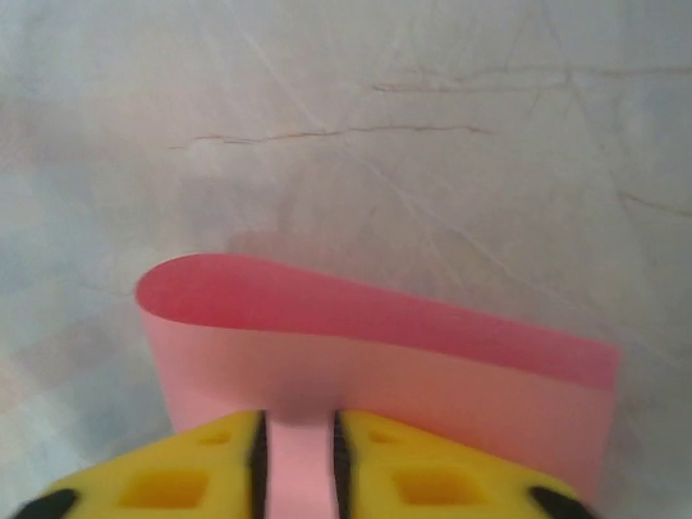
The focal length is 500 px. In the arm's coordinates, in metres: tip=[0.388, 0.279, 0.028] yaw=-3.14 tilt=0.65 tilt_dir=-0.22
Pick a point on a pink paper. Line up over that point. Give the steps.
Pink paper: pixel (299, 345)
Spot straight below the gripper: (328, 408)
Error right in the image ~ -0.007 m
Error up in the image ~ 0.012 m
Image right, in the arm's axes = (cos(yaw), sin(yaw)) = (cos(-3.14), sin(-3.14)) = (-1.000, -0.002)
Image up, in the arm's axes = (-sin(yaw), cos(yaw)) = (0.002, -1.000)
Move = error right * image right + error up * image up = -0.007 * (-1.000, -0.002) + 0.012 * (0.002, -1.000) = (0.007, -0.012) m
New position = tip + move = (0.388, 0.279) + (0.007, -0.012) = (0.395, 0.267) m
Distance to move = sqrt(0.007**2 + (-0.012)**2) = 0.014 m
Lined up already (within 0.02 m)? 0.014 < 0.02, so yes
